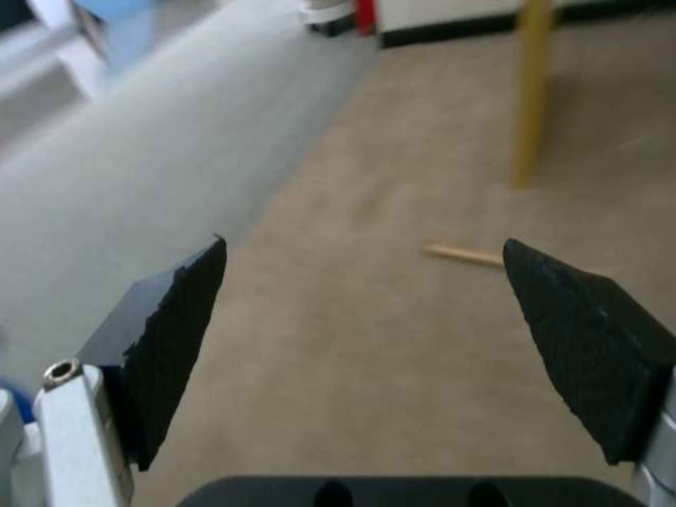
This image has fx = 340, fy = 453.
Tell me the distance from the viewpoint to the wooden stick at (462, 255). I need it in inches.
22.8 in
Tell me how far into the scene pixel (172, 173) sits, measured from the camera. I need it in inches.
45.1 in
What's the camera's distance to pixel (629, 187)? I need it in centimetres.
56.6 cm
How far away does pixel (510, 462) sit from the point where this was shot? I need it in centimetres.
38.1 cm
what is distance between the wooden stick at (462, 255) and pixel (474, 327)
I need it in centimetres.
11.6 cm
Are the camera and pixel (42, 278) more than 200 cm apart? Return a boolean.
false
